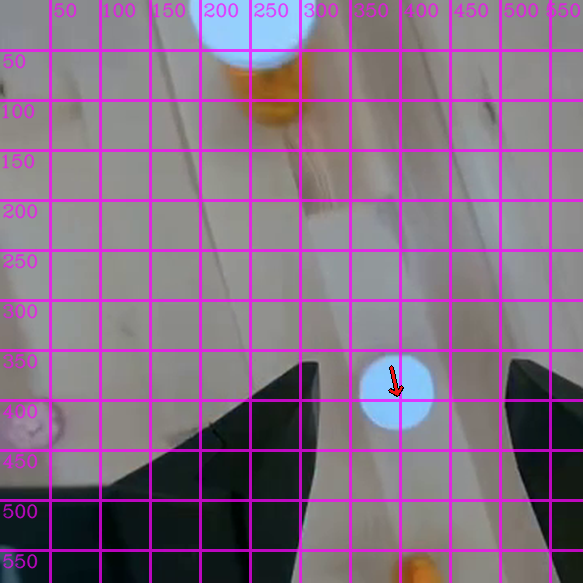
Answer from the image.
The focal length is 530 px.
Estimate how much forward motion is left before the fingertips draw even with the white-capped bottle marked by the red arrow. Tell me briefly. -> Estimated 64mm.
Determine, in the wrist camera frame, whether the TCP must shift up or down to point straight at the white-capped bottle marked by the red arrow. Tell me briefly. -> That's a move down.
